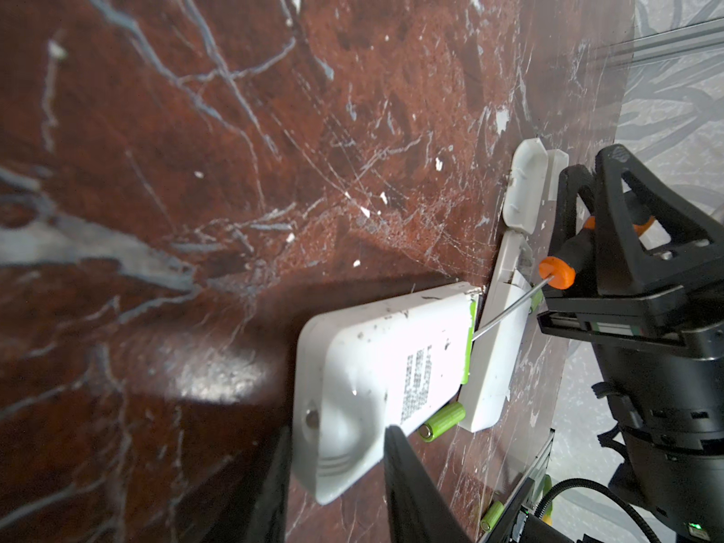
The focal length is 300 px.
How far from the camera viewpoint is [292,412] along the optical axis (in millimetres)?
97

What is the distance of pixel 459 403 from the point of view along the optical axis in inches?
7.72

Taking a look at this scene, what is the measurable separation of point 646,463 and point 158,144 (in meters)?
0.27

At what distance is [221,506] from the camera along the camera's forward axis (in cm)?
8.2

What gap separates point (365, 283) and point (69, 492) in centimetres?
9.1

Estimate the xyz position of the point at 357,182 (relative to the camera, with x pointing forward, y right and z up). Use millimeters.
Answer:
(103, -2, 28)

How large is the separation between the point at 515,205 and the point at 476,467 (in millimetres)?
208

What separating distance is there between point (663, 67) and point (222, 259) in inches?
35.18

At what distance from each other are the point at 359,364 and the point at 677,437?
0.20 metres

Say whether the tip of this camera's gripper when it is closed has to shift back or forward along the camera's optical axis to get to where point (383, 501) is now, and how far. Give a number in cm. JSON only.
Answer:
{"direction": "forward", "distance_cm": 6.0}

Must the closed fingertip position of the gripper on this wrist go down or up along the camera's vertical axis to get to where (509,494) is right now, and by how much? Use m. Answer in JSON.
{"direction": "down", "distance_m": 0.219}

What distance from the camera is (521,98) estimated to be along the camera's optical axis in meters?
0.21

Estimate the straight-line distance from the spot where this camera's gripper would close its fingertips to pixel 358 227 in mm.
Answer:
67

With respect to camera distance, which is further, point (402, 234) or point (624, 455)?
point (624, 455)

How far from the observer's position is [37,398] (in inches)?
1.93

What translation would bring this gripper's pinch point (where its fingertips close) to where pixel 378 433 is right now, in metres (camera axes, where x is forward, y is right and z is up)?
(0.006, 0.014, 0.002)

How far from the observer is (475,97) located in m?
0.16

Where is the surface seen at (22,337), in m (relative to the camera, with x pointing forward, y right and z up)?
(0.046, -0.057, -0.010)

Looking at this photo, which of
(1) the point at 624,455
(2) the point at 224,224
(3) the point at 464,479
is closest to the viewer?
(2) the point at 224,224

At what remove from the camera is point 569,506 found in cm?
64.7

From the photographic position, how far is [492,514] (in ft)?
1.06

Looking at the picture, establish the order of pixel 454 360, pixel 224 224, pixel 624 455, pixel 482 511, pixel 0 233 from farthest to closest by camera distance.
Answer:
pixel 482 511
pixel 624 455
pixel 454 360
pixel 224 224
pixel 0 233

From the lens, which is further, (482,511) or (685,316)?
(482,511)

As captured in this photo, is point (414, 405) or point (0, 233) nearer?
point (0, 233)

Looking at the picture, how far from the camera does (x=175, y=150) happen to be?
6.0 centimetres

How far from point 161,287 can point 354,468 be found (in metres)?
0.07

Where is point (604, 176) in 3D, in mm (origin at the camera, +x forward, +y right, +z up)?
(182, 134, 49)
